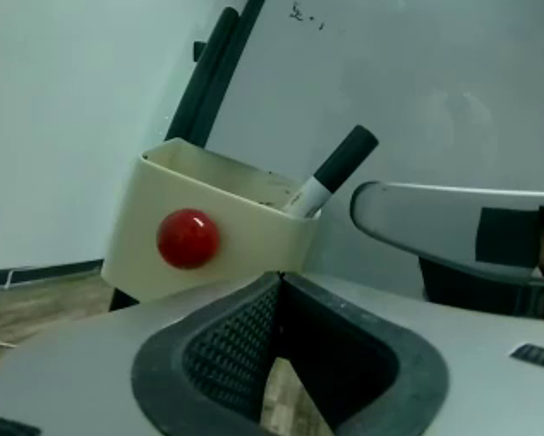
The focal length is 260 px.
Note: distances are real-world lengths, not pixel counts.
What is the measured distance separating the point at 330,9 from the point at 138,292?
32.6 cm

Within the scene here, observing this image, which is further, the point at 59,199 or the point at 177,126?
the point at 59,199

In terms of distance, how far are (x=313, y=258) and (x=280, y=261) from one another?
0.106m

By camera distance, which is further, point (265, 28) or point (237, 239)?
point (265, 28)

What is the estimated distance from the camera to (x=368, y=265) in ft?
0.790

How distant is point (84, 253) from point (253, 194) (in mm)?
2026

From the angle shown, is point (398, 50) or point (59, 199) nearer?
point (398, 50)

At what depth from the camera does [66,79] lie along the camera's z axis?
1029 mm

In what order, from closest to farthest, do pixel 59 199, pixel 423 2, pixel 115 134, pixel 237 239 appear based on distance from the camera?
pixel 237 239 < pixel 423 2 < pixel 59 199 < pixel 115 134

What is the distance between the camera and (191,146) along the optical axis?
19.1 cm

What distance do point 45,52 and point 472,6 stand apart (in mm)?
1599

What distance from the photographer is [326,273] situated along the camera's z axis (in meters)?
0.244

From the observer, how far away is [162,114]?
6.086ft

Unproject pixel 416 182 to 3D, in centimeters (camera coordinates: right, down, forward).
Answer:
(14.2, -2.9, 23.4)

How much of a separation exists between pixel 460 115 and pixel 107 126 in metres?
1.815

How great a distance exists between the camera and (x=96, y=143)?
1420mm

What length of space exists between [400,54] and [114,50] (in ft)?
5.509

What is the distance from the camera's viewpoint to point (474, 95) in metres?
0.223

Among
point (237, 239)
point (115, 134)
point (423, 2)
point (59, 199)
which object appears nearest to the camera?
point (237, 239)

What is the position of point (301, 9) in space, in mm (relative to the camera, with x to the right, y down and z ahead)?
(33, -233, 229)

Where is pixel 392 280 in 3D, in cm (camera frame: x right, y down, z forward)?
(11.3, 6.3, 23.9)

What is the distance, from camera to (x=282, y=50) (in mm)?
233

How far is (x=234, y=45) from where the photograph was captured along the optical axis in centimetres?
23.5
